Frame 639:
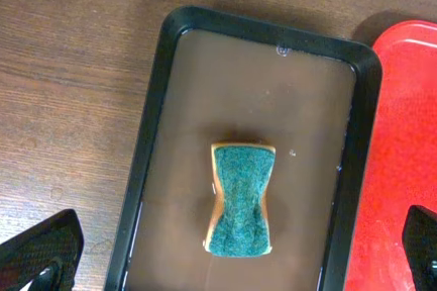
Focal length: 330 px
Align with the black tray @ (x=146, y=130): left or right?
Left.
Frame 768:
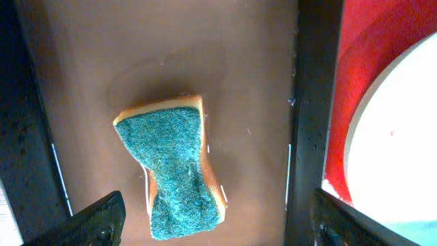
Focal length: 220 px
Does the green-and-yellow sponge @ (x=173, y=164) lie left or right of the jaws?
Left.
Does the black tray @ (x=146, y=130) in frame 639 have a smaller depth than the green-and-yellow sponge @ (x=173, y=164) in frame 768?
Nope.
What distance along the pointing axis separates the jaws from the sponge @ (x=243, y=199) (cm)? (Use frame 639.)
About 13.9 cm.
